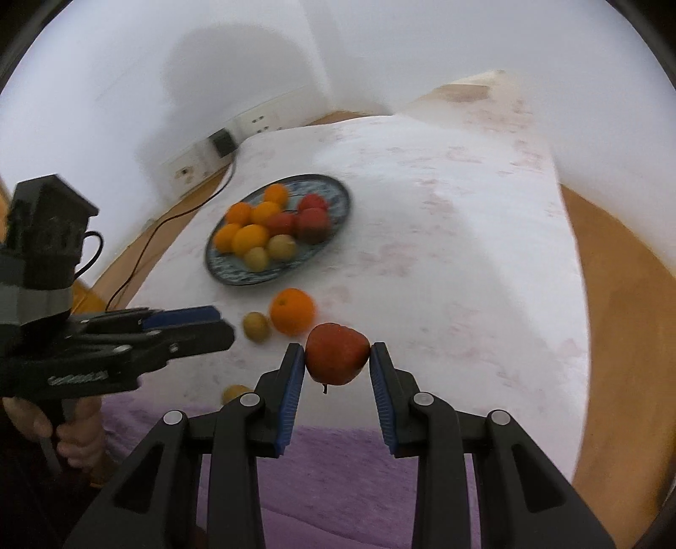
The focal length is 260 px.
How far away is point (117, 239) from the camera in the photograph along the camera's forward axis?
1.364ft

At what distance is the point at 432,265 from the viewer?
0.202m

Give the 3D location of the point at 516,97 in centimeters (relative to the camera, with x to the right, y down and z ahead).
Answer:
(20.8, -21.9, 18.9)

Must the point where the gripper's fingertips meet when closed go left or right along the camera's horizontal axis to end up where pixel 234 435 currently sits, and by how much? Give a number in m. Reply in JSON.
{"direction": "left", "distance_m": 0.030}

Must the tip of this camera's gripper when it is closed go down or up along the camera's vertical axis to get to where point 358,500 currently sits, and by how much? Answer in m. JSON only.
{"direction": "down", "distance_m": 0.086}

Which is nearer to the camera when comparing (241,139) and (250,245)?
(250,245)

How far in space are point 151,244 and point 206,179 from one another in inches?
7.17

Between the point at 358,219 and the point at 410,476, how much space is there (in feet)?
0.752

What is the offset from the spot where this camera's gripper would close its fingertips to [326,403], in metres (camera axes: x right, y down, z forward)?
(-0.009, 0.042, 0.031)

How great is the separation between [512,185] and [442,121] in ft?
0.550

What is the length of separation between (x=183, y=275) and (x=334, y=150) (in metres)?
0.288

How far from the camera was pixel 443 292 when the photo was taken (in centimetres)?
18.5

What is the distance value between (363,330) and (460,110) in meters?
0.335

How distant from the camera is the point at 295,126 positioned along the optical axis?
510mm

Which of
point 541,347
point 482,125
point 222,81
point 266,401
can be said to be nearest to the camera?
point 266,401

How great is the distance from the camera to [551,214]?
0.195m

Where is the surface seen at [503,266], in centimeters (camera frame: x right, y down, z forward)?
(13.5, -1.5, 18.2)

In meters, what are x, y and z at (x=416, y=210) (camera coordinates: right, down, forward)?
(0.078, -0.075, 0.247)

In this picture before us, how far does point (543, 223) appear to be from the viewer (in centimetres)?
19.3

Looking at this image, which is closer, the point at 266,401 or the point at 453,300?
the point at 266,401

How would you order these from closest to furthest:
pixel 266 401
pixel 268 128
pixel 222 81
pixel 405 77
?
pixel 266 401 < pixel 405 77 < pixel 222 81 < pixel 268 128

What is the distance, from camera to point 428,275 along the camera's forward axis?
19.8 centimetres

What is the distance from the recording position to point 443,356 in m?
0.157

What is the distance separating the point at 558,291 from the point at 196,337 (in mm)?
257

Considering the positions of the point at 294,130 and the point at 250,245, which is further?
the point at 294,130

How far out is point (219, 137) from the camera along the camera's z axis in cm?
38.2

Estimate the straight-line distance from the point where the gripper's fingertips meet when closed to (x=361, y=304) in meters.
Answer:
0.075
